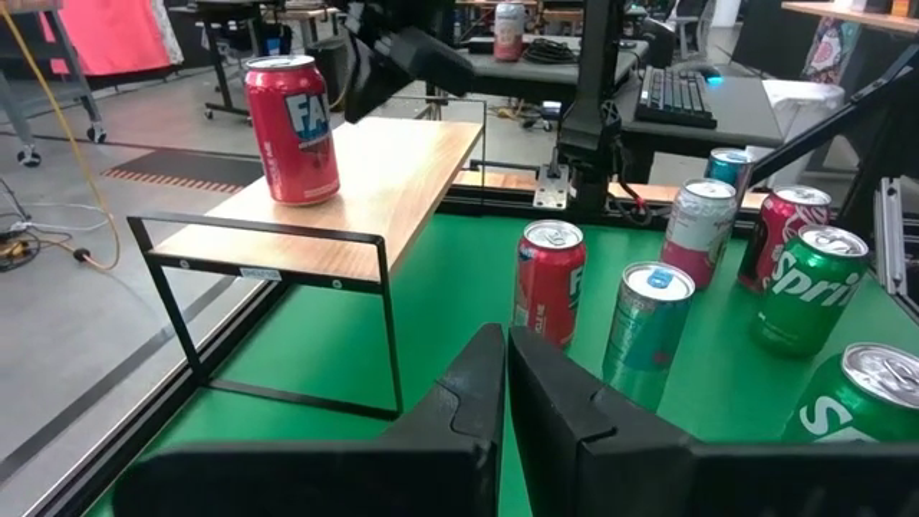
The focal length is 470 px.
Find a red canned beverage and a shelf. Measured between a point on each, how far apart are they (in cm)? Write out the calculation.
Red canned beverage: at (290, 131), depth ≈ 38.3 cm
Shelf: at (389, 165), depth ≈ 51.7 cm
Difference across the image ≈ 6.1 cm
Depth difference = 51.7 - 38.3 = 13.4 cm
Straight-line distance = √(difference across the image² + depth difference²) = √(6.1² + 13.4²) = 14.7 cm
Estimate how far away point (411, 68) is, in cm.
32.7
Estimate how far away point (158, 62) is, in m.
4.89
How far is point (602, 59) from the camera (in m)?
0.59
